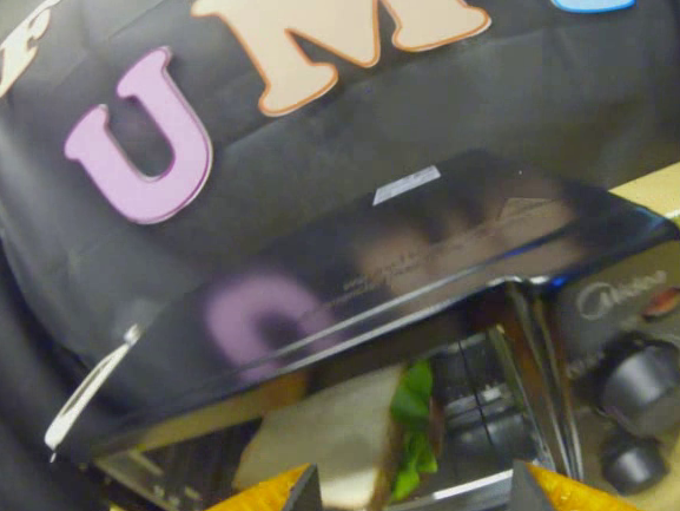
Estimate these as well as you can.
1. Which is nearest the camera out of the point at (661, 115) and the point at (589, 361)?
the point at (589, 361)
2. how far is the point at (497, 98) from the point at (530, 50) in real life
11.2 cm
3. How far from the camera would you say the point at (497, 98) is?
48.4 cm
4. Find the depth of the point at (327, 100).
50.9 cm
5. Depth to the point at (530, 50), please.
44.6 cm
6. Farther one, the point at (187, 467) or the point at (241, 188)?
the point at (241, 188)
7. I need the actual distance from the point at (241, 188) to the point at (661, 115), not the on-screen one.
70.3 cm
